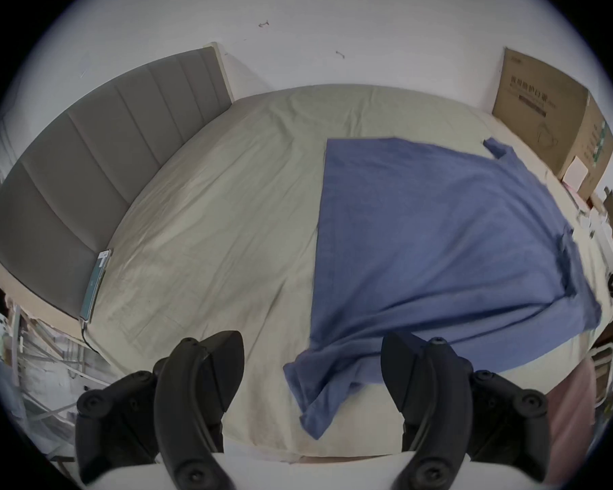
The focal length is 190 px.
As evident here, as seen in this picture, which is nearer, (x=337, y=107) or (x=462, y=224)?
(x=462, y=224)

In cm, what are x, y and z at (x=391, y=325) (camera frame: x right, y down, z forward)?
(7.9, 7.5, 15.9)

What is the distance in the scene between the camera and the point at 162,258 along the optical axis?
9.41 inches

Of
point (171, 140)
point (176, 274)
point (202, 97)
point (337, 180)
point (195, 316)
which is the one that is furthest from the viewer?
point (202, 97)

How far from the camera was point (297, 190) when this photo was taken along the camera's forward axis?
0.27 m

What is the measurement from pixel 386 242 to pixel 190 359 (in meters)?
0.20

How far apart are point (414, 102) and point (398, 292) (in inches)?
29.56

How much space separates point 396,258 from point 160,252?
32.9 cm

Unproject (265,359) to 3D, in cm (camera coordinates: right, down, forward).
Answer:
(-3.8, 10.4, 15.3)

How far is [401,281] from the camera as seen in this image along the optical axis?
0.18 m

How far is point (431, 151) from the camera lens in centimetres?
29.7

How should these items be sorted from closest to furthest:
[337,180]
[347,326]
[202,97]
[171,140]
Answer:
[347,326] < [337,180] < [171,140] < [202,97]

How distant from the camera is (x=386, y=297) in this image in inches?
6.73

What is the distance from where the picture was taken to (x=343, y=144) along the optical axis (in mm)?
335

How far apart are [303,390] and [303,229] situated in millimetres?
173

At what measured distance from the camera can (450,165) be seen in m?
0.27

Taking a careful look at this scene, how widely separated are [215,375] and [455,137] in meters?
0.61

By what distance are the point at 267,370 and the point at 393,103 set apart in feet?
2.49

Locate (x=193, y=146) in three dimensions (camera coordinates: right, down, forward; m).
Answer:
(-0.346, -0.303, 0.480)

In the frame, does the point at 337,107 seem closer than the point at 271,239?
No

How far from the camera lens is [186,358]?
60 millimetres

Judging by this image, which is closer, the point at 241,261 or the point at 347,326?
the point at 347,326

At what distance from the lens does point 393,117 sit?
41.5 centimetres
